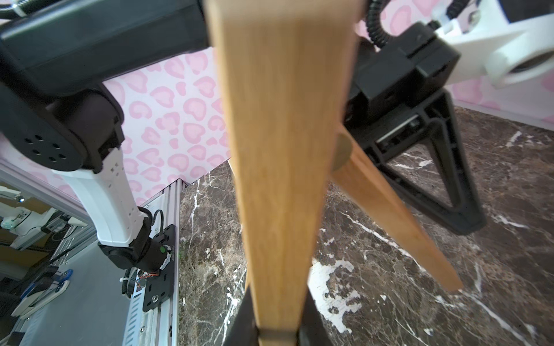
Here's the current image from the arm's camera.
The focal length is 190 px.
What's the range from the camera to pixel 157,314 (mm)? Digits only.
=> 402
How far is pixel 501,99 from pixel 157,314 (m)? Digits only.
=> 0.79
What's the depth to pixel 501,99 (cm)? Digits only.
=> 37
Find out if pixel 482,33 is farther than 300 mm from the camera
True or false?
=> False
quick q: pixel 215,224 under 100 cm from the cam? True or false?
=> True
